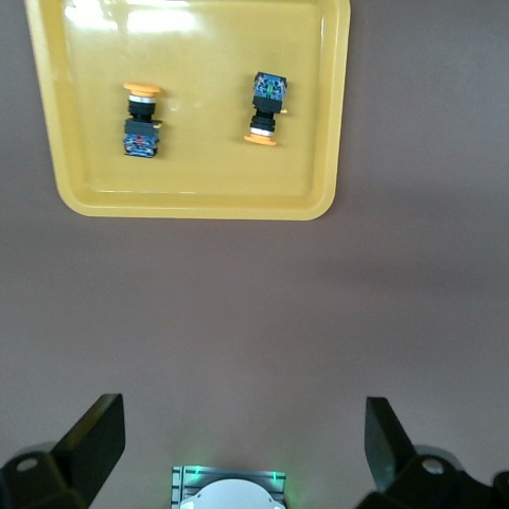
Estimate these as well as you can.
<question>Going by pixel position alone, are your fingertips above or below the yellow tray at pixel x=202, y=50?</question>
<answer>The fingertips appear below the yellow tray at pixel x=202, y=50 in the photo.</answer>
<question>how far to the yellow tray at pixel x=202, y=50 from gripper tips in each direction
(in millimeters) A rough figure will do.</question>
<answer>The fingertips need to go 70 mm left, 257 mm up and 331 mm forward.</answer>
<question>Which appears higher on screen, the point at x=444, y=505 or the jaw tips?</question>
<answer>In the photo, the jaw tips appear higher than the point at x=444, y=505.</answer>
